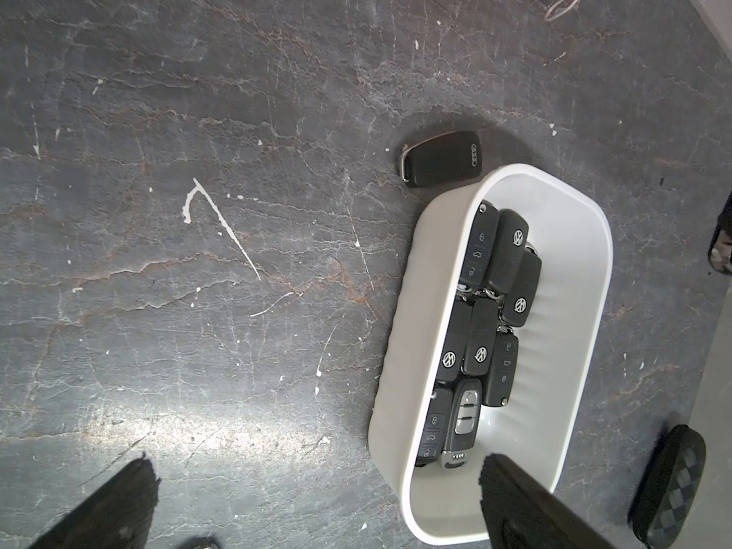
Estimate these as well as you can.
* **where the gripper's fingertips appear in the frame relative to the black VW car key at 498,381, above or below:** below
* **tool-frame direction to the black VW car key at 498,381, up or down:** down
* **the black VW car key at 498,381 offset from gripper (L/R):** 16 centimetres to the right
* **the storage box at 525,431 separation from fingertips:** 29 centimetres
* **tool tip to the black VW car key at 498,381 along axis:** 17 centimetres
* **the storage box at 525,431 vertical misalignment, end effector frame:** 16 centimetres down
